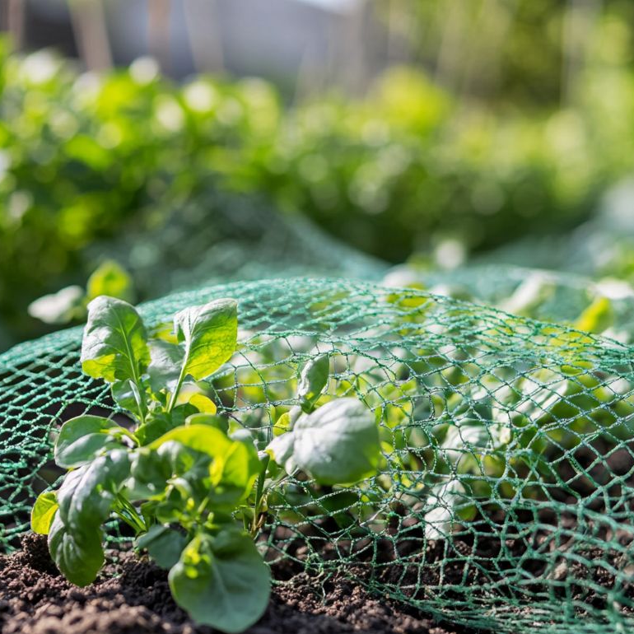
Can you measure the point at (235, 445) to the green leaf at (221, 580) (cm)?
6.7 cm.
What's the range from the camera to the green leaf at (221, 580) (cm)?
67.8 cm.
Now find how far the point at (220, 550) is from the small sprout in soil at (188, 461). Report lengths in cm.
4.9 cm.
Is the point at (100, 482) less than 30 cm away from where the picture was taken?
No.
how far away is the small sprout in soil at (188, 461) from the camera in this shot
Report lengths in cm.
68.5 cm.
